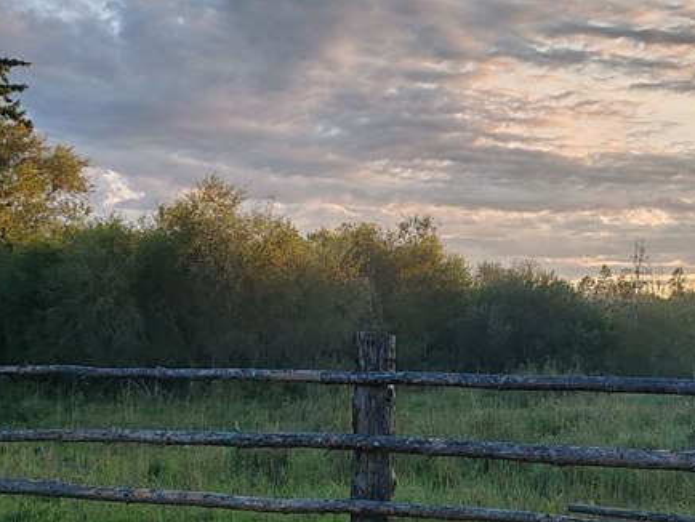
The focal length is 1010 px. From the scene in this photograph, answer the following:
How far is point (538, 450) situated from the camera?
5458mm

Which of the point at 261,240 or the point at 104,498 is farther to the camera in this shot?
the point at 261,240

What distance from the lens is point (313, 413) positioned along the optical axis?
1811 centimetres

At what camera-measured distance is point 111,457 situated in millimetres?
12653

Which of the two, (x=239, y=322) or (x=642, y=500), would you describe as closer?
(x=642, y=500)

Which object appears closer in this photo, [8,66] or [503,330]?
[503,330]

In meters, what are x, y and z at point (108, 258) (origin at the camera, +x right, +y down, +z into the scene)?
(-6.33, -0.06, 27.42)

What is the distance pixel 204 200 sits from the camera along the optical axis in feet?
92.3

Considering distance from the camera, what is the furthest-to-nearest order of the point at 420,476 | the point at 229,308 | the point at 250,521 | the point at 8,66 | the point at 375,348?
the point at 8,66
the point at 229,308
the point at 420,476
the point at 250,521
the point at 375,348

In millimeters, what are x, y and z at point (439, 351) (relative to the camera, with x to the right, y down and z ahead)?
(2895, 2846, 31557)

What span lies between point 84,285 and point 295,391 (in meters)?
7.35

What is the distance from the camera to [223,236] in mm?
27599

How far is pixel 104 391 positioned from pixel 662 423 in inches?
565

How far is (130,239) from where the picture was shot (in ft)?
92.1

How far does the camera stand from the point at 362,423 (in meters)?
5.90

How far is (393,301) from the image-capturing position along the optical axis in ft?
105

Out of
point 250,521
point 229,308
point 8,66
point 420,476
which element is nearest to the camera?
point 250,521

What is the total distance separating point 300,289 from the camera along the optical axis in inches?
1097

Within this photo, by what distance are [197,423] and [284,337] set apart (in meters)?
10.1

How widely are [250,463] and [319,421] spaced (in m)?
5.27

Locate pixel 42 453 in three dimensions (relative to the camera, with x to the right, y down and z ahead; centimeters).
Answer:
(-398, 253, 1357)

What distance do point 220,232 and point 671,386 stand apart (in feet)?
75.5

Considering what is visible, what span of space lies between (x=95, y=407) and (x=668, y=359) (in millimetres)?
17732
